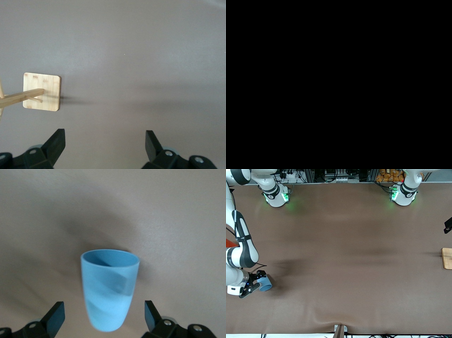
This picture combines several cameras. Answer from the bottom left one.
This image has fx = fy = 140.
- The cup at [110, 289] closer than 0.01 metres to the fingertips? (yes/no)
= No
